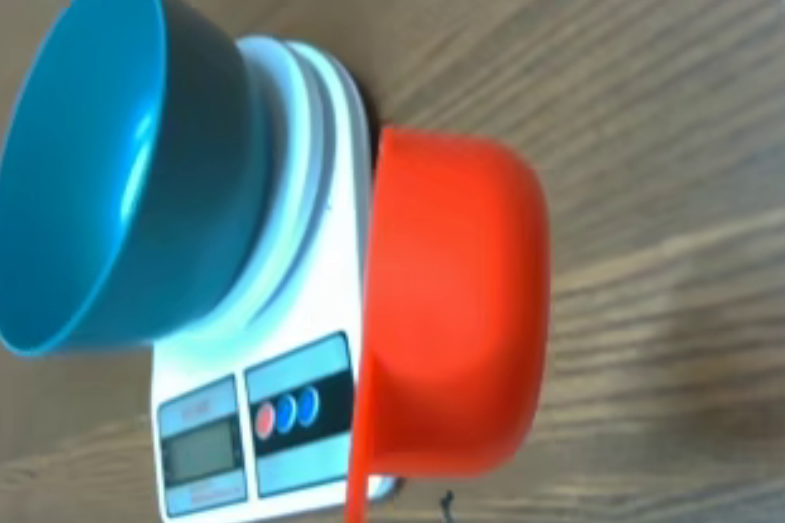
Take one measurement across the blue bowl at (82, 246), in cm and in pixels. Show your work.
True size ≈ 13.5 cm
Edge pixels: (91, 348), (178, 0)
Size in pixels = √((178 - 91)² + (348 - 0)²) = 359 px
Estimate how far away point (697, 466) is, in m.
0.225
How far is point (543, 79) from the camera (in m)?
0.295
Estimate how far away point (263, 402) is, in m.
0.343
